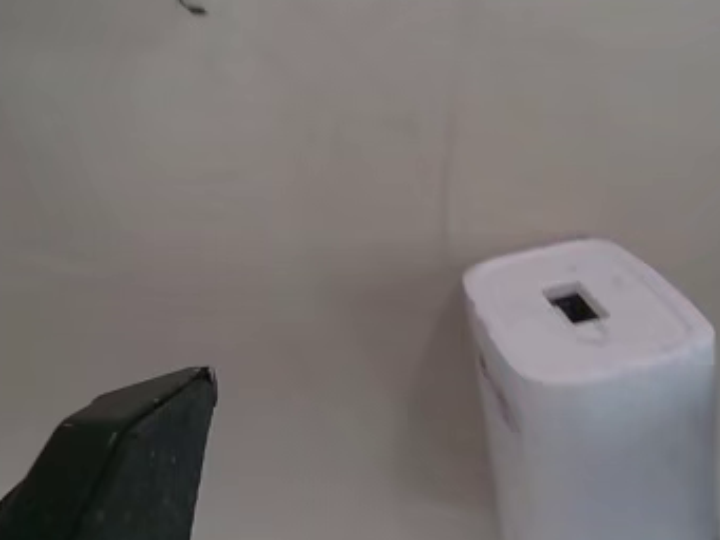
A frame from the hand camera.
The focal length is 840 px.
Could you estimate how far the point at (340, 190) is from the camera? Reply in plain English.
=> It's 10.7 centimeters away.
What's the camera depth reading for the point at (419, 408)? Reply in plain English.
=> Close to 11.8 centimeters.
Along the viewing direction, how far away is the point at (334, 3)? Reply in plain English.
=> I'd say 9.9 centimeters.
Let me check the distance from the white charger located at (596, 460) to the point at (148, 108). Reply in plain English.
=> That's roughly 6.6 centimeters.
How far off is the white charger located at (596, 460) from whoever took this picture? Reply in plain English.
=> 8.8 centimeters, roughly.
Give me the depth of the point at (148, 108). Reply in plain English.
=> Estimated at 10.1 centimeters.
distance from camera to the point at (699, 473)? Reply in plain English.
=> 9.1 centimeters or so.
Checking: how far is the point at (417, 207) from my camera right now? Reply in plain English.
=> Around 10.8 centimeters.
